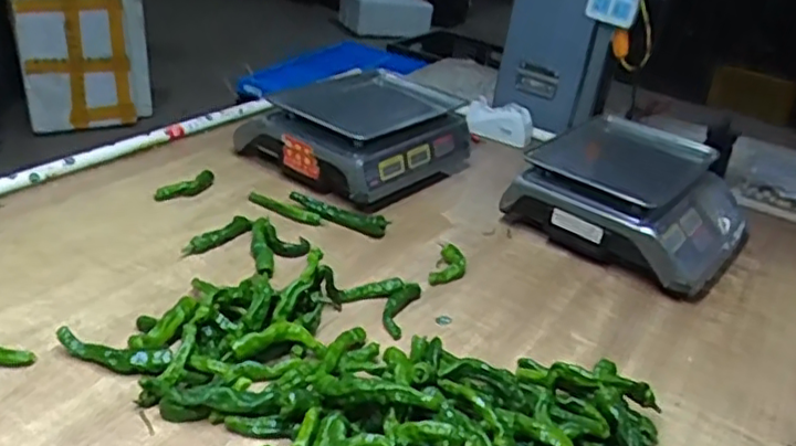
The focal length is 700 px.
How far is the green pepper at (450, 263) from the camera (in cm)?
103.8
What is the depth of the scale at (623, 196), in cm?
122.3
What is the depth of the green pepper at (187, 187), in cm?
116.0
